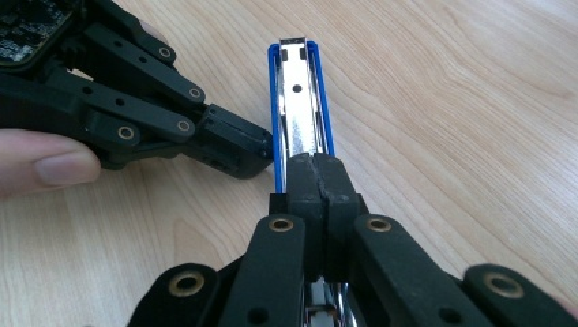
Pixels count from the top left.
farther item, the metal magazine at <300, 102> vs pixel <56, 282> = pixel <56, 282>
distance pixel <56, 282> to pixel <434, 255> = 17.5 cm
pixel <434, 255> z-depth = 13.4 cm
